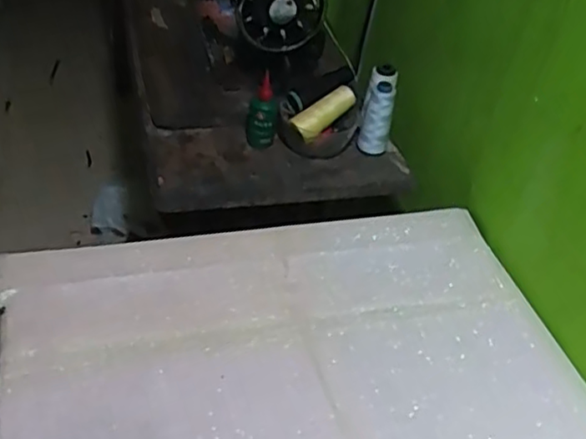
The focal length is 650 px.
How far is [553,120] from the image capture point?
2.502 feet

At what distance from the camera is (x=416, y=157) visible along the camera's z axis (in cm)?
104.5

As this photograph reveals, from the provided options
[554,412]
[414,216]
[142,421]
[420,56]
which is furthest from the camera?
[420,56]

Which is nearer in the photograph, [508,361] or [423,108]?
[508,361]

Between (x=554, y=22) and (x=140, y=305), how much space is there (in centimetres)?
57.4

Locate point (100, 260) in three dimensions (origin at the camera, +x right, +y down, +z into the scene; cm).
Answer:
(-23.0, 4.9, 77.5)

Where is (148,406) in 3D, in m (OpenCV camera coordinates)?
(-0.144, 0.186, 0.649)

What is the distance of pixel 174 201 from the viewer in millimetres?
910

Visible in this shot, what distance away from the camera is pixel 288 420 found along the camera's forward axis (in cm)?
65.7

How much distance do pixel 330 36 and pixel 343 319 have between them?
558 millimetres

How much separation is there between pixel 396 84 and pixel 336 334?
46.7 cm

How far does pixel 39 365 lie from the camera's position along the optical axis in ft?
2.201

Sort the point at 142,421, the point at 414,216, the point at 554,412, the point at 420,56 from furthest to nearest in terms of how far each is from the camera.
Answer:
1. the point at 420,56
2. the point at 414,216
3. the point at 554,412
4. the point at 142,421

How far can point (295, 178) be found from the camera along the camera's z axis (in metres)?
0.957

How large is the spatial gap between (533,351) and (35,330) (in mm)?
555

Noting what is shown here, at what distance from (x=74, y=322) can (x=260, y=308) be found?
20.7cm

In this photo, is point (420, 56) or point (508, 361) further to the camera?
point (420, 56)

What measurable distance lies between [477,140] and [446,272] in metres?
0.238

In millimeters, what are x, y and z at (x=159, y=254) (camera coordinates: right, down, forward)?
(-164, 43, 800)

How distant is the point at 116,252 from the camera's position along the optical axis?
789 mm

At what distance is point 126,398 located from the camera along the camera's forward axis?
25.67 inches

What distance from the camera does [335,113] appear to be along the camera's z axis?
1015 millimetres

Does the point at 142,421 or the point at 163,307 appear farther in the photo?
the point at 163,307
